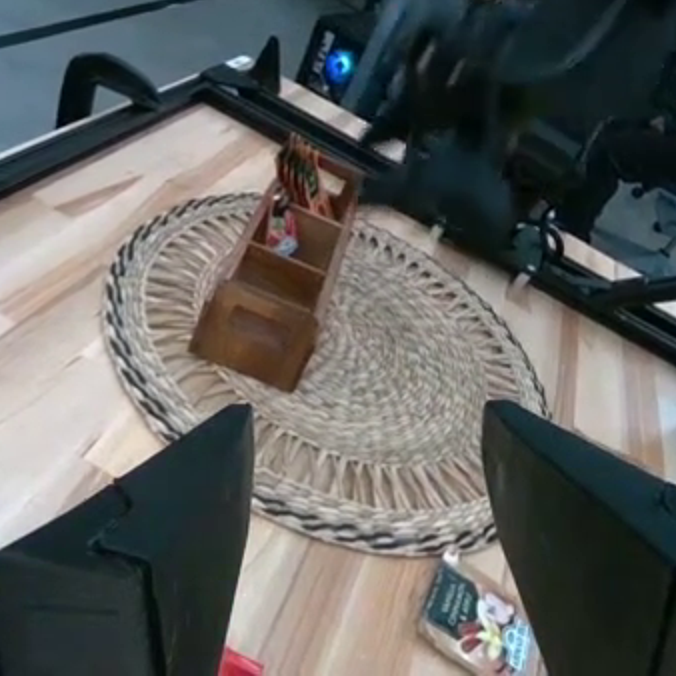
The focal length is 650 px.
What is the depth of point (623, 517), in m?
0.067
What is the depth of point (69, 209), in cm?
52.2
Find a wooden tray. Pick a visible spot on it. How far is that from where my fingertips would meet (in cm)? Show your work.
Where the fingertips would meet: at (374, 435), depth ≈ 11.0 cm
Wooden tray: at (263, 315), depth ≈ 42.3 cm
Ahead = object depth − fingertip depth = 42.3 − 11.0 = 31.3 cm
Right of the fingertips ≈ -4.4 cm
Down from the fingertips ≈ -2.3 cm
Distance = √(ahead² + right² + down²) = √(31.3² + (-4.4)² + (-2.3)²) = 31.7 cm
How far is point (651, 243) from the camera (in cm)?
291.8
